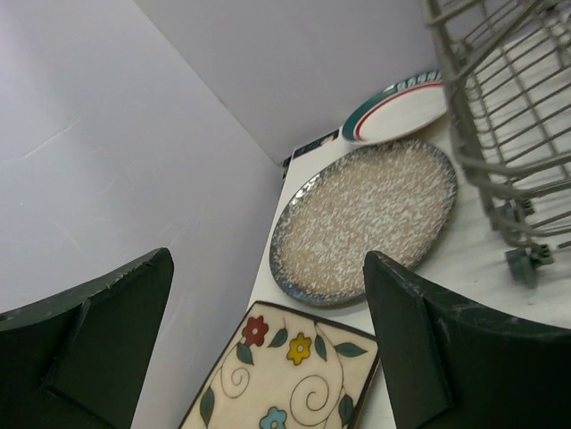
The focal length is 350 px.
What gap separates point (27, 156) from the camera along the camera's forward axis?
37.8 centimetres

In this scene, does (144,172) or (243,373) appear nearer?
(243,373)

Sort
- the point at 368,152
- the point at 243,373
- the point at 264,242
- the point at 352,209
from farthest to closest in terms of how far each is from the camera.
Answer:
the point at 264,242
the point at 368,152
the point at 352,209
the point at 243,373

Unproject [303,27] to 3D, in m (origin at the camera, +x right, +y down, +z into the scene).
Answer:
(0.041, -0.314, 0.575)

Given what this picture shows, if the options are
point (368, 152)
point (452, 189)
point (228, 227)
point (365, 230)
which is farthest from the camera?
point (228, 227)

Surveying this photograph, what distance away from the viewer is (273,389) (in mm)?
378

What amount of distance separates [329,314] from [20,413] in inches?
14.31

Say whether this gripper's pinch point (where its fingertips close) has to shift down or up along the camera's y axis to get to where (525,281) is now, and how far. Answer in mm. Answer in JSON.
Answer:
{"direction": "down", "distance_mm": 36}

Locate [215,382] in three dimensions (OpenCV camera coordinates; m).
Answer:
(-0.078, 0.203, 0.429)

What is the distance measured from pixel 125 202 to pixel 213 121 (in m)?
0.267

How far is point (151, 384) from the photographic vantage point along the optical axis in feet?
1.331

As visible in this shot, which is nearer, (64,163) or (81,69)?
(64,163)

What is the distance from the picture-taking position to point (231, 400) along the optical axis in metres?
0.402

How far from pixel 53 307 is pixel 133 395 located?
46mm

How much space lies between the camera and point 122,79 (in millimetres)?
513

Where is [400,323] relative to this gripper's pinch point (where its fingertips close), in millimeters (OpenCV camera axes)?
(41, 14, -46)

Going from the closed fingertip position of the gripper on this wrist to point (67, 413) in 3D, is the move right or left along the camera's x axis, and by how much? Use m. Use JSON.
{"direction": "left", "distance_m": 0.044}

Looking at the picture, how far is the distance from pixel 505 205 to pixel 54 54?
546 mm

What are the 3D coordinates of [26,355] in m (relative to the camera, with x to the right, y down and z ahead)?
(-0.048, 0.026, 0.066)

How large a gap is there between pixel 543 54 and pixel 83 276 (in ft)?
2.011

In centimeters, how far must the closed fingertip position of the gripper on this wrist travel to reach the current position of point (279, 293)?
34.6

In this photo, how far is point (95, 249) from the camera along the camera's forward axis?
0.405 m

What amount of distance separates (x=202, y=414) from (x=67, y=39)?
0.510 meters

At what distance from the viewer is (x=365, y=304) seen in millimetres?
385

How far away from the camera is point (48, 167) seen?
0.392 meters

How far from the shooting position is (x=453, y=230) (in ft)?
1.225

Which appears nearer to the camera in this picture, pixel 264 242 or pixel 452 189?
pixel 452 189
